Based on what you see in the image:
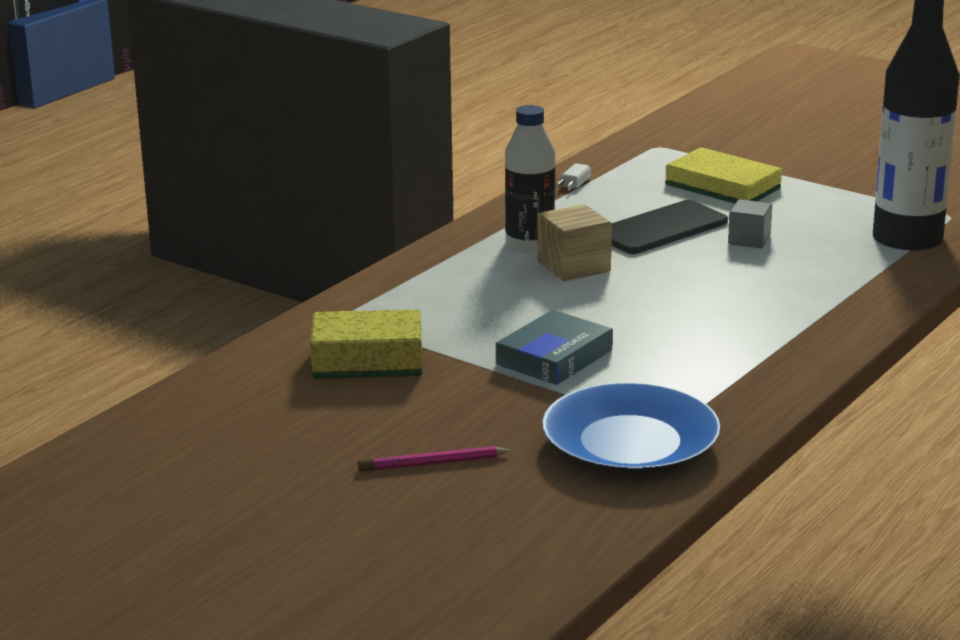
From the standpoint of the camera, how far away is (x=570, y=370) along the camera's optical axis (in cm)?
180.7

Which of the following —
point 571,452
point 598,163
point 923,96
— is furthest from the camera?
point 598,163

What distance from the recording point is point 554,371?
179.0 centimetres

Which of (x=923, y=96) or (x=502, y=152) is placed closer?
(x=923, y=96)

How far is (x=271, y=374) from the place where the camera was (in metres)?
1.82

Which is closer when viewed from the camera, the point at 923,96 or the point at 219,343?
the point at 923,96

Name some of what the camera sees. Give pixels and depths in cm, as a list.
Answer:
- pencil (430, 458): 166.2 cm
- sponge (366, 344): 179.9 cm

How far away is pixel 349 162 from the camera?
3291 millimetres

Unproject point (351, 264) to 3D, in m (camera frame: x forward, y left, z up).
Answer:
(3.377, 0.225, 0.097)

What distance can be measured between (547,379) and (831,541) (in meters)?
1.07

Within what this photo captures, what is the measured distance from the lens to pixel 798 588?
8.653 ft

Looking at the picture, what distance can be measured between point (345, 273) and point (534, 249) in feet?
4.45

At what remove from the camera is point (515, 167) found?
2.04 m

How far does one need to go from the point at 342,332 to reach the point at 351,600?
392 millimetres

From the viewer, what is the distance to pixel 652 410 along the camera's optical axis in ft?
5.68

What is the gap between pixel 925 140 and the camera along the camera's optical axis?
2.01 m

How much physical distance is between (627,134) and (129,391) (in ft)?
3.77

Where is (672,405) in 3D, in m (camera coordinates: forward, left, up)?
(1.730, -0.173, -0.077)
